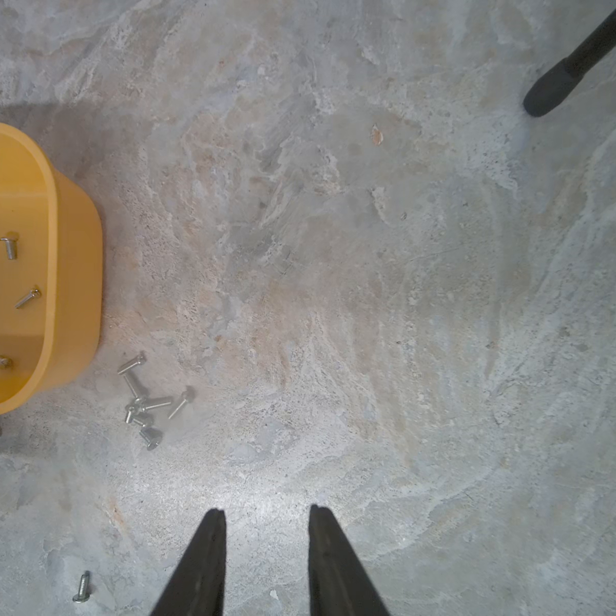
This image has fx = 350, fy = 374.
The move that takes the tool tip to the screw at 81,595, in its own frame, is 14cm to the left, 21cm down and 9cm forward.
